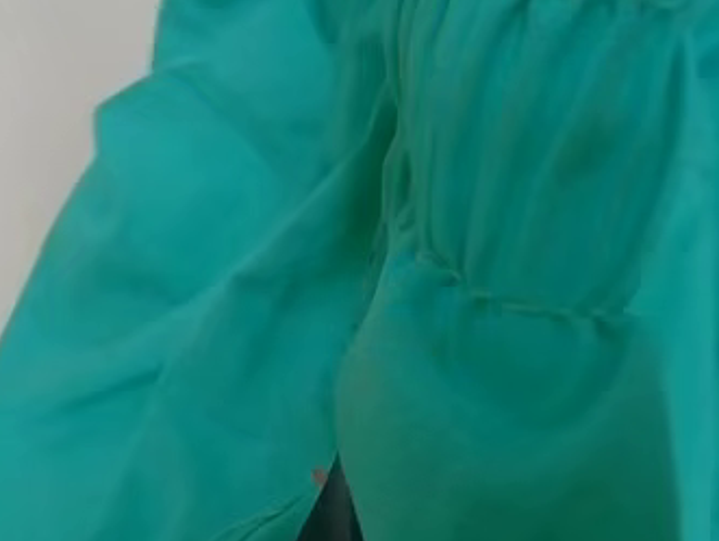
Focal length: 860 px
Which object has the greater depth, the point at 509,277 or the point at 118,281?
The point at 118,281.
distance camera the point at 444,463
2.5 inches.
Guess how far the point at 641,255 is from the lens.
2.7 inches.
